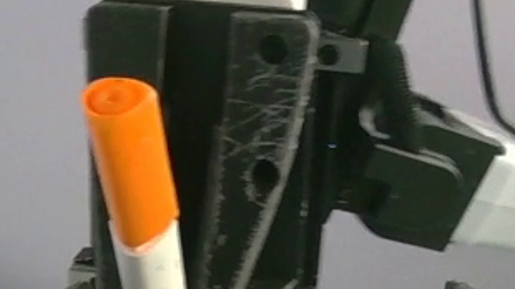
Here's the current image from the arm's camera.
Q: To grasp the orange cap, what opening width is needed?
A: 1.2 centimetres
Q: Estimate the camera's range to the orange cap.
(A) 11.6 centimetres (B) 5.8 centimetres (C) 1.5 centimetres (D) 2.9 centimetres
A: A
